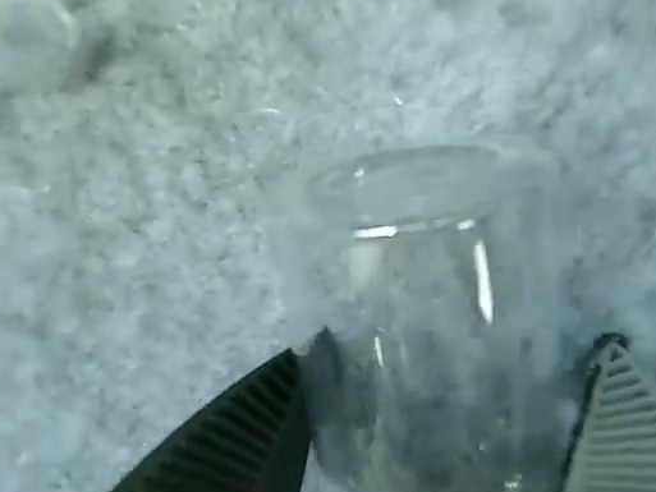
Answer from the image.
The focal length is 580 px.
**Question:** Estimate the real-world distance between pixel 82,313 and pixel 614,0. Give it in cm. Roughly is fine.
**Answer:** around 11 cm

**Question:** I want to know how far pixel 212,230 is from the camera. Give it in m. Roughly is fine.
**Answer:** around 0.10 m

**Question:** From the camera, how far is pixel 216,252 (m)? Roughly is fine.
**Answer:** around 0.11 m

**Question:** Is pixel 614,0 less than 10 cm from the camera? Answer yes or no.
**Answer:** yes

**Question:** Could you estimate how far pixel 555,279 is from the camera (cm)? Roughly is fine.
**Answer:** around 10 cm

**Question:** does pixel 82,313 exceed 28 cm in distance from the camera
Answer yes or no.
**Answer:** no

